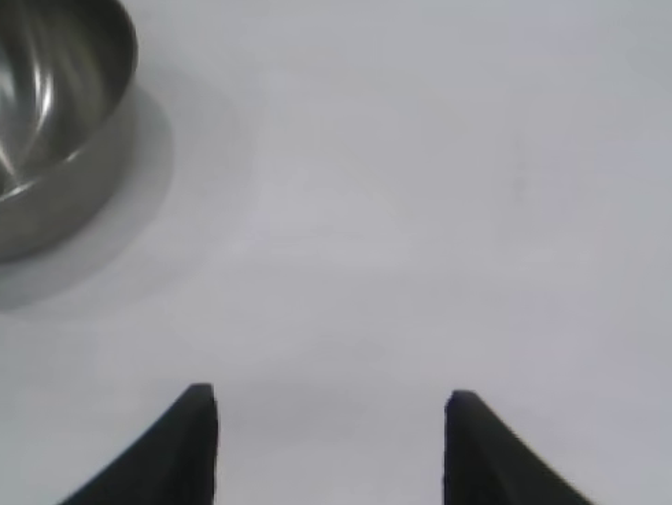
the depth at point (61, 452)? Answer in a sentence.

The z-distance from the camera to point (61, 452) is 35.6 cm.

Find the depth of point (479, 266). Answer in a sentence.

In camera coordinates, point (479, 266) has a depth of 40.8 cm.

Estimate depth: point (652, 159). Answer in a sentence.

The distance between the lens and point (652, 159) is 44.8 cm.

